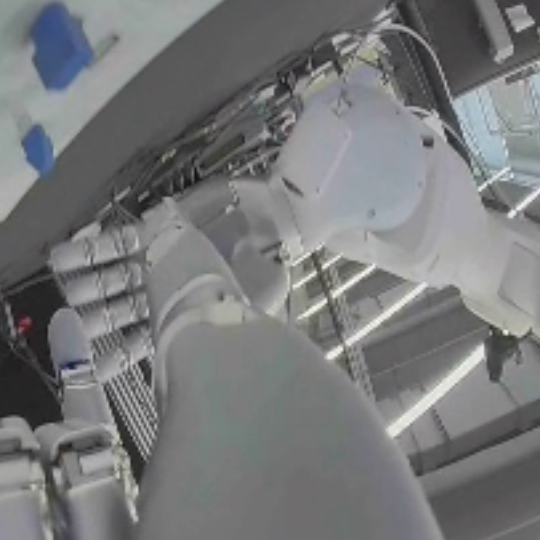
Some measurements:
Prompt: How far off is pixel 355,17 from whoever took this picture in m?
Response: 0.475

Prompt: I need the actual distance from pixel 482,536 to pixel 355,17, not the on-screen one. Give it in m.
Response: 3.196

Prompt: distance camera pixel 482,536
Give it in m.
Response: 2.411

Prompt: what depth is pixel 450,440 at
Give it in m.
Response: 3.348

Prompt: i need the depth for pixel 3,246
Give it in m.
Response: 0.371

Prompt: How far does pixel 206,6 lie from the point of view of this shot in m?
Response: 0.220

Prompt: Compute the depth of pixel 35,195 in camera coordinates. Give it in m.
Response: 0.319

